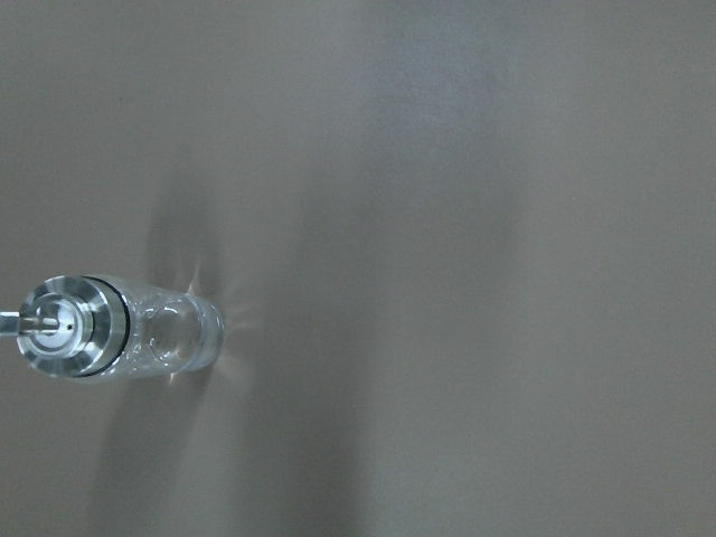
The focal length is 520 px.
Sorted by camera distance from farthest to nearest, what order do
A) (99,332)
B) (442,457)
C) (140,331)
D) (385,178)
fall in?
(385,178), (442,457), (140,331), (99,332)

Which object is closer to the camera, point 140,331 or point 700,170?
point 140,331

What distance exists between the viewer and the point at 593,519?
0.392m

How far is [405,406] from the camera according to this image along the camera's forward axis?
1.340ft

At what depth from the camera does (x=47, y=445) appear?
0.416 meters

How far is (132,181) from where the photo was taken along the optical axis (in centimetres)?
44.0

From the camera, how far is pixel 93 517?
40.7 cm

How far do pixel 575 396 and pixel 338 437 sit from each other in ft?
0.618

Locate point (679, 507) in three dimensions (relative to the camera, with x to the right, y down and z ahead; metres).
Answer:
(0.243, 0.183, 0.391)

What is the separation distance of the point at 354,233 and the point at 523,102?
0.180m

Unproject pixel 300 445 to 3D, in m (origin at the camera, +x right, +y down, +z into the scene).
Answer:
(-0.046, 0.141, 0.408)

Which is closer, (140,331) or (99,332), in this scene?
(99,332)

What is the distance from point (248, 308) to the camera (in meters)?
0.423

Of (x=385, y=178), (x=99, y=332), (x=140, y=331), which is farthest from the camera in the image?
(x=385, y=178)

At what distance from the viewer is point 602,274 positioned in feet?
1.360

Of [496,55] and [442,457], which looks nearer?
[442,457]

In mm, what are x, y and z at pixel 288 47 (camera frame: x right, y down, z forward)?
(-62, -190, 449)

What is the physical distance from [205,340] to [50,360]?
0.437ft

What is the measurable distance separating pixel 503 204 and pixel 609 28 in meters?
0.179

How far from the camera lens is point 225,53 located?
45.1cm

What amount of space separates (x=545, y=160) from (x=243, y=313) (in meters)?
0.279

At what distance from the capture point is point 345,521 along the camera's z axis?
0.399m

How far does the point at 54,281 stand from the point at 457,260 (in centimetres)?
28.3
